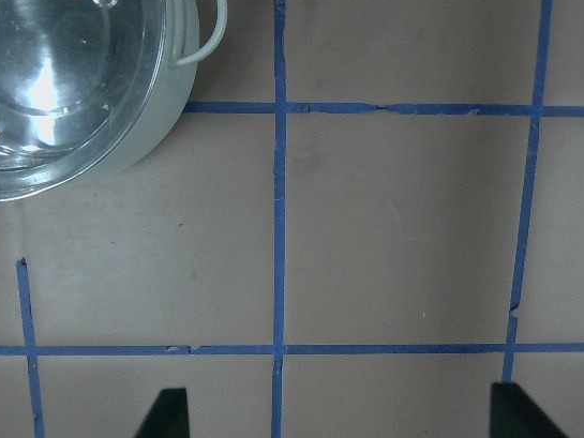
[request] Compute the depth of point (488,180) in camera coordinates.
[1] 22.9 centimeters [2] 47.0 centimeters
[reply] 2
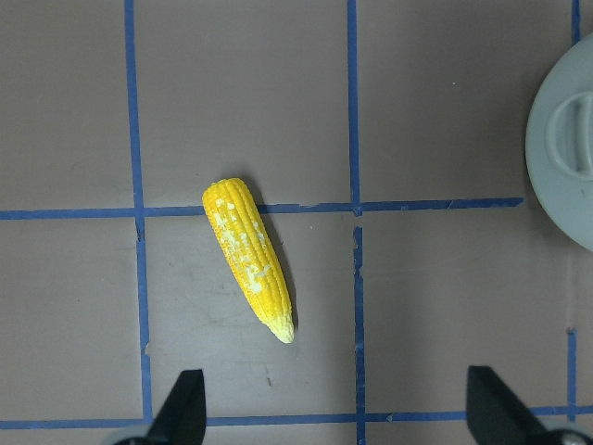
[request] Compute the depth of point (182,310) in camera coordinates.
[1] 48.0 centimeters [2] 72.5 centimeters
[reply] 1
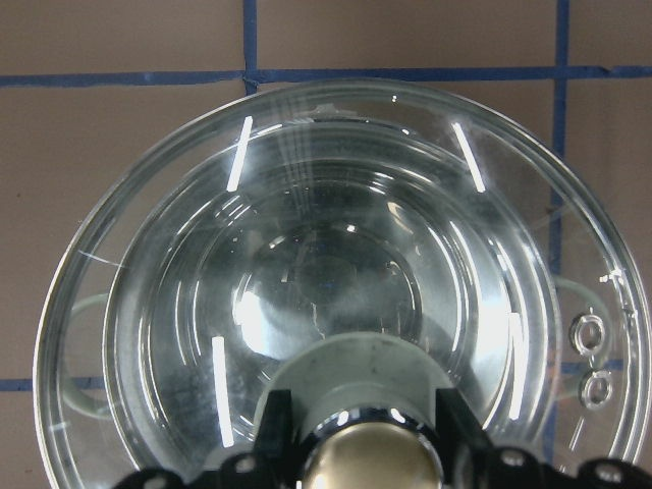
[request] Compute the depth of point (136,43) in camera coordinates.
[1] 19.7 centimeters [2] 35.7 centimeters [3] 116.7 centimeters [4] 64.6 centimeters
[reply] 2
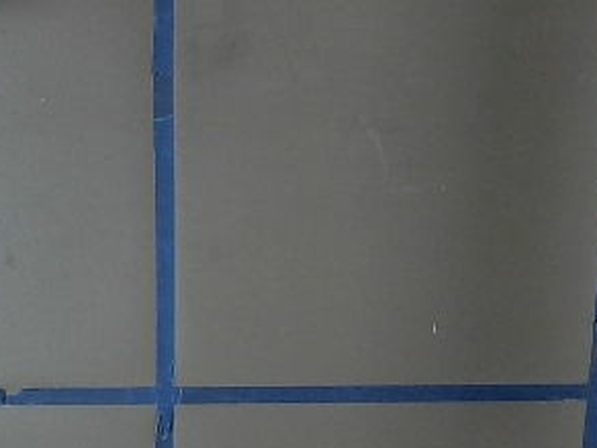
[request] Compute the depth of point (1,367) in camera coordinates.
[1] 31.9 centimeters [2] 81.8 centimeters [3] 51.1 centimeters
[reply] 3
